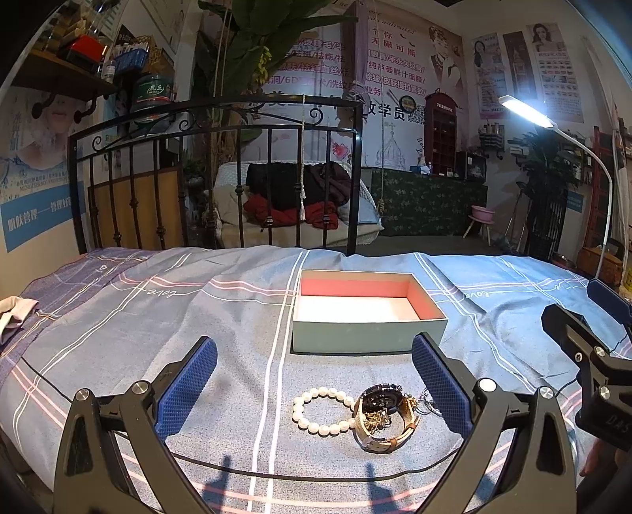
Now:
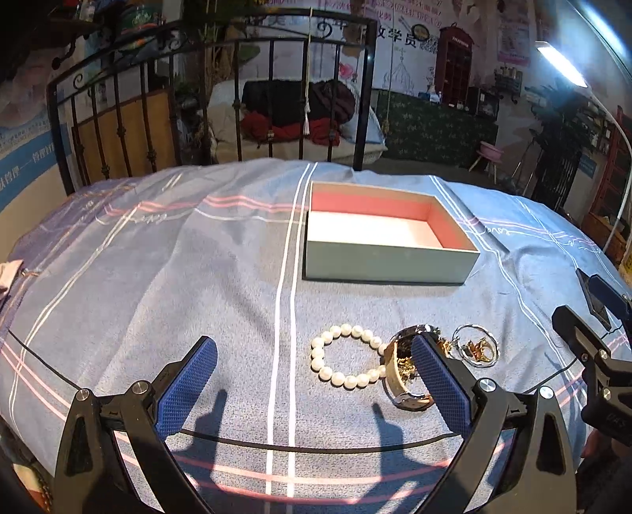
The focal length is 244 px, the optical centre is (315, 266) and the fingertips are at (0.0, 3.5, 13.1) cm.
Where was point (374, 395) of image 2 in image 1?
[344, 441]
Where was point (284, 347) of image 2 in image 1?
[271, 404]
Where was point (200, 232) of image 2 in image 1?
[205, 310]
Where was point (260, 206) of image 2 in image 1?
[258, 291]
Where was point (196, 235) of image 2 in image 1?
[202, 312]
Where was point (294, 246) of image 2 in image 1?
[285, 325]
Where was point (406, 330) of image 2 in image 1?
[371, 388]
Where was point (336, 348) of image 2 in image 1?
[314, 406]
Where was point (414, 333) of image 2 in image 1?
[378, 390]
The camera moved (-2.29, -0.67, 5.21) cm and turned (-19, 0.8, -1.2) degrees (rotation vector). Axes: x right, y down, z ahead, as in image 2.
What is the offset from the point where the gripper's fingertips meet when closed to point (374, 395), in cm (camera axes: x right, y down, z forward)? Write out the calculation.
Same point in image 1: (344, 441)
Lens distortion: too large to triangulate
Depth ≈ 15.4 cm
Right of the camera ≈ 4.2 cm
Down from the camera ≈ 9.3 cm
Offset = (right, down, depth) − fingertips = (4.2, 9.3, 15.4) − (0.0, 3.5, 13.1) = (4.2, 5.8, 2.3) cm
Between the fingers? no
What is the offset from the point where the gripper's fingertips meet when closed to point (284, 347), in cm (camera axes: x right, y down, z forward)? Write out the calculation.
Same point in image 1: (271, 404)
Lens distortion: too large to triangulate
Depth ≈ 18.3 cm
Right of the camera ≈ -2.4 cm
Down from the camera ≈ 6.4 cm
Offset = (right, down, depth) − fingertips = (-2.4, 6.4, 18.3) − (0.0, 3.5, 13.1) = (-2.4, 2.9, 5.2) cm
Between the fingers? no
